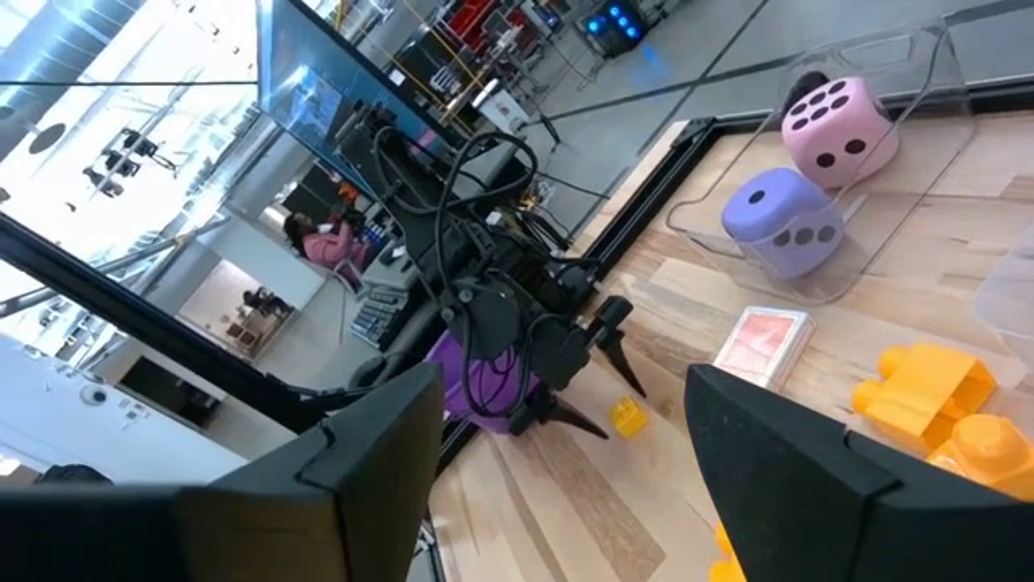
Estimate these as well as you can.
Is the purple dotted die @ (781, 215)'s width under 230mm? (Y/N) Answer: Y
